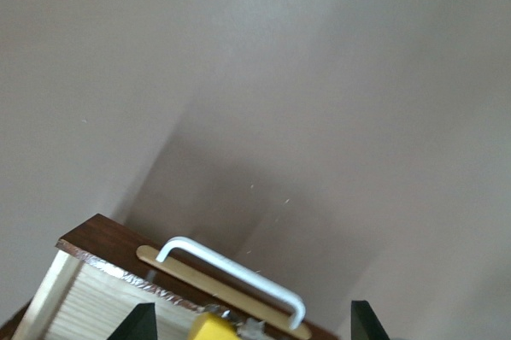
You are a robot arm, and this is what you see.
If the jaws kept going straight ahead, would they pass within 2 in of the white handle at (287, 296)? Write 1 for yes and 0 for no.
0

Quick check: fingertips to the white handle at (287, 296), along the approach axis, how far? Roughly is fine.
7 in

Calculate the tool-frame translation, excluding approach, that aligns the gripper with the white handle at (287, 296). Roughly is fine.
right by 1 in; down by 3 in

